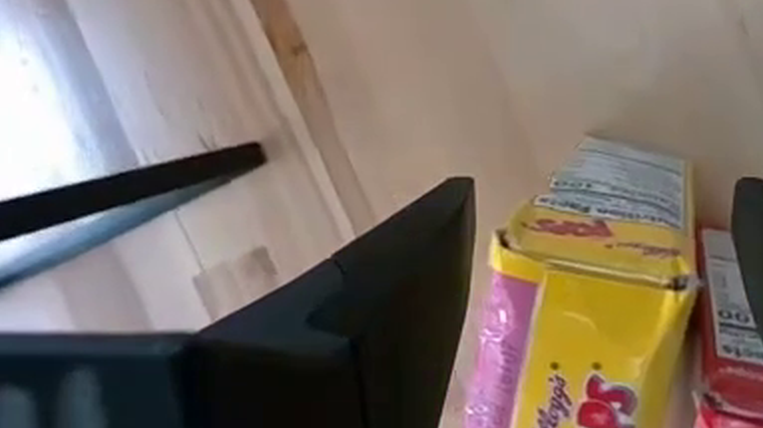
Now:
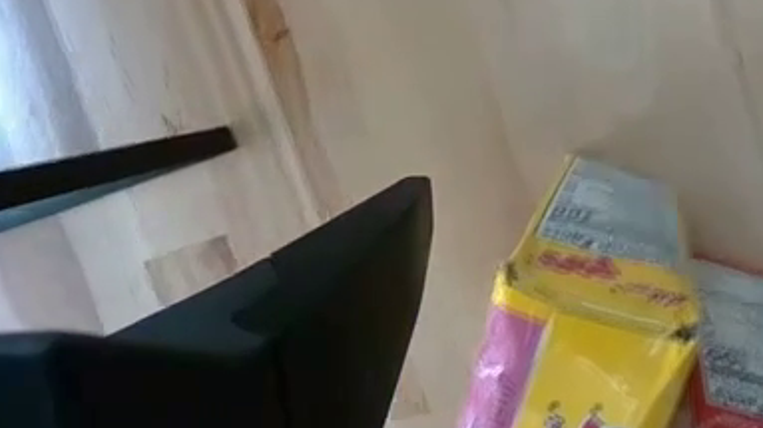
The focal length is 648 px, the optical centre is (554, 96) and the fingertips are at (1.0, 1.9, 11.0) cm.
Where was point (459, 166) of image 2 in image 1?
[480, 157]
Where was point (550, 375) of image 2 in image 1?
[547, 336]
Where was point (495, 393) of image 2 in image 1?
[498, 359]
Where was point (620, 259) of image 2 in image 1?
[615, 222]
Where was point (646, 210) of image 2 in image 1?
[652, 178]
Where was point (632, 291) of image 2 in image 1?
[624, 250]
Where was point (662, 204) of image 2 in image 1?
[669, 172]
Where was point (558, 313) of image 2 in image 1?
[550, 275]
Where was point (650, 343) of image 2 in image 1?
[643, 298]
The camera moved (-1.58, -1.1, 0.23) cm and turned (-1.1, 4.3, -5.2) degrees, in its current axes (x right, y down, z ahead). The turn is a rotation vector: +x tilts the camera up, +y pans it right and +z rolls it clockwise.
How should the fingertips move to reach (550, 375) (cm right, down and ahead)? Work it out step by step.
Match in image 1: (547, 336)
Lens distortion: small
Without the rotation = (547, 336) rotated by (1.1, -4.3, 5.2) degrees = (477, 319)
Disparity in x = 477 - 550 = -73 px
Pixels from centre = 477 - 554 = -77 px
Depth = (focal length * move right - pixels from centre * move ahead) / disparity = (648 * (-1.58) - (-77) * 0.23) / (-73) = (-1023.84 - (-17.71)) / (-73) = -1006.13 / (-73) = 13.8 cm
Right of the camera = (x - centre x) * depth / focal length = (550 - 554) * 13.8 / 648 = -0.1 cm
Down from the camera = (y - centre y) * depth / focal length = (375 - 96) * 13.8 / 648 = 5.9 cm
From the fingertips = (right, down, depth) - fingertips = (-0.1, 5.9, 13.8) - (1.0, 1.9, 11.0) = (-1.1, 4.0, 2.8) cm
Would closing now pinch that exact spot? no
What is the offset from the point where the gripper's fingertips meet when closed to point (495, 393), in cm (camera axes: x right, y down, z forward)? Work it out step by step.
Match in image 1: (498, 359)
Lens distortion: small
Without the rotation = (498, 359) rotated by (1.1, -4.3, 5.2) degrees = (426, 339)
Disparity in x = 426 - 495 = -69 px
Pixels from centre = 426 - 554 = -128 px
Depth = (focal length * move right - pixels from centre * move ahead) / disparity = (648 * (-1.58) - (-128) * 0.23) / (-69) = (-1023.84 - (-29.44)) / (-69) = -994.4 / (-69) = 14.4 cm
Right of the camera = (x - centre x) * depth / focal length = (495 - 554) * 14.4 / 648 = -1.3 cm
Down from the camera = (y - centre y) * depth / focal length = (393 - 96) * 14.4 / 648 = 6.6 cm
From the fingertips = (right, down, depth) - fingertips = (-1.3, 6.6, 14.4) - (1.0, 1.9, 11.0) = (-2.3, 4.7, 3.4) cm
Would closing now pinch that exact spot? no
